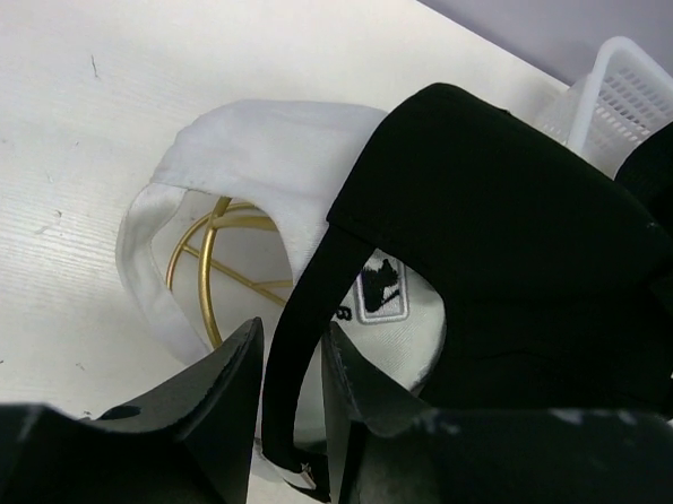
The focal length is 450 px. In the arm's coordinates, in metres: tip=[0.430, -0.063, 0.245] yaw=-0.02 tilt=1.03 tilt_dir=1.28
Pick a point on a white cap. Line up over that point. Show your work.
White cap: pixel (266, 147)
Where the gripper would land: (293, 327)
Offset right in the image ≈ -0.005 m
Offset up in the image ≈ 0.067 m
Image right, in the arm's axes = (cos(yaw), sin(yaw)) = (cos(-0.02), sin(-0.02)) = (1.000, -0.020)
Image up, in the arm's axes = (-sin(yaw), cos(yaw)) = (0.020, 1.000)
Move = offset right × image right + offset up × image up = -0.005 × (1.000, -0.020) + 0.067 × (0.020, 1.000) = (-0.004, 0.067) m
Target = tip + move = (0.430, -0.063) + (-0.004, 0.067) = (0.426, 0.004) m
Length of the move = √((-0.004)² + 0.067²) = 0.067 m
Lined up before the move (within 0.02 m)? 0.067 ≥ 0.02, so no
